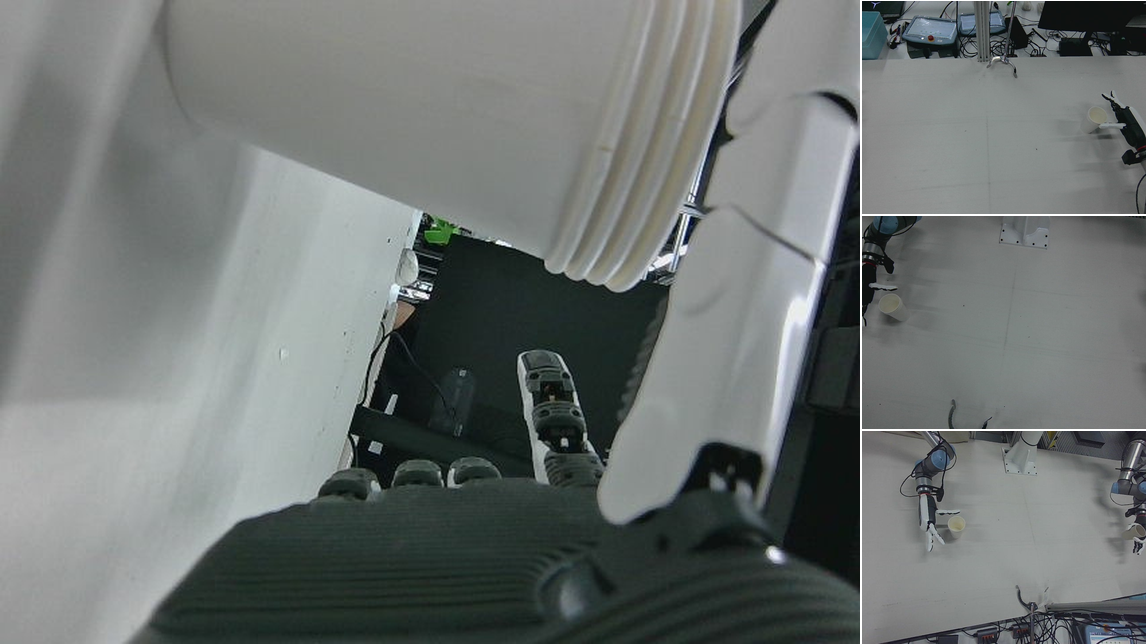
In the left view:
The real-world distance between the point at (66,504) and the cup located at (444,121) is approximately 13.8 centimeters.
The real-world distance between the point at (313,533) and the point at (524,87) is approximately 9.6 centimeters.
Straight-line distance, the point at (552,106) to the point at (463,490): 8.0 centimeters.
The segment joining the point at (465,360) and the point at (18,380) has a length of 66.7 centimeters.
The depth of the point at (465,360) is 78.5 centimeters.
The cup located at (444,121) appears at a camera distance of 13.7 centimeters.
The range from the camera to the point at (66,504) is 16.4 centimeters.
